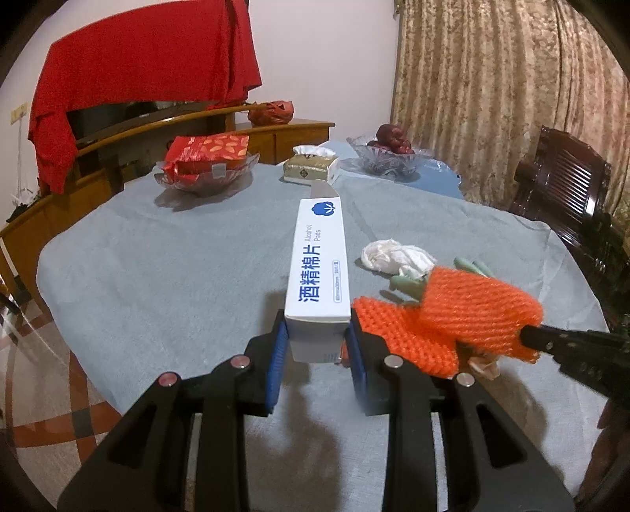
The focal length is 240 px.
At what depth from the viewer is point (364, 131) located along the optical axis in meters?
2.131

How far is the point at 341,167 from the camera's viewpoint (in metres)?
0.701

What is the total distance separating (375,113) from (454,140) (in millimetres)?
838

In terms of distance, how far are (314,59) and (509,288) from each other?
6.641 ft

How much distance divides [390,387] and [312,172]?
523 mm

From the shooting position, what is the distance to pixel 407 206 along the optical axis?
0.473 metres

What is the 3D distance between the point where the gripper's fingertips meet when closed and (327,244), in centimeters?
4.4

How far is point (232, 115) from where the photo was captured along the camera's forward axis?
3.366 ft

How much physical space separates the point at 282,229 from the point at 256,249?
6.7 centimetres

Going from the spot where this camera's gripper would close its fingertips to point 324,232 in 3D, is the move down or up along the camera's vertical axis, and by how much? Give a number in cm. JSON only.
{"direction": "up", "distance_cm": 5.1}

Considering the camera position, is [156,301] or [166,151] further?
[166,151]

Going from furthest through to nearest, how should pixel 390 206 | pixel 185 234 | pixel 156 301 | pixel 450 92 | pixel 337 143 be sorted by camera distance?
pixel 450 92 > pixel 337 143 > pixel 390 206 > pixel 185 234 > pixel 156 301

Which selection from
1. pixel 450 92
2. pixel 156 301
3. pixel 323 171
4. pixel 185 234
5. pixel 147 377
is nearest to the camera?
pixel 147 377

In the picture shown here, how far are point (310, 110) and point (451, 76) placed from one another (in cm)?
140.7

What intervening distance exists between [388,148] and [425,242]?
0.397 metres

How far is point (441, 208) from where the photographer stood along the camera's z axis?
469mm

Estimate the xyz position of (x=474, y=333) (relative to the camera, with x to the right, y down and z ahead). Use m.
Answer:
(0.125, 0.060, 0.157)

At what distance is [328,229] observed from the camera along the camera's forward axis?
5.83 inches

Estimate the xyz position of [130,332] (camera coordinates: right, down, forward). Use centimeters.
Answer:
(-20.9, 8.3, 20.2)

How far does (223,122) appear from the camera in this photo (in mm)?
986

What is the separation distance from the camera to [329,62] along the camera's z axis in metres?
1.495

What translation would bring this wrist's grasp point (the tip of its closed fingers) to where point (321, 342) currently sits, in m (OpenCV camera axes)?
(0.003, 0.009, -0.010)

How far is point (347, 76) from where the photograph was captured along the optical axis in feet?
5.490

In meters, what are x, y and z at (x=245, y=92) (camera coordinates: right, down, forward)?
(-0.356, -0.827, 0.957)

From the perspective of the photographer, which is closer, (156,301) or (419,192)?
(156,301)

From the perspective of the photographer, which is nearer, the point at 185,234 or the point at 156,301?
the point at 156,301

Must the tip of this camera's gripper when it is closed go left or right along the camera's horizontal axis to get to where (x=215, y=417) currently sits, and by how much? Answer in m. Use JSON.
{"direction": "left", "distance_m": 0.027}
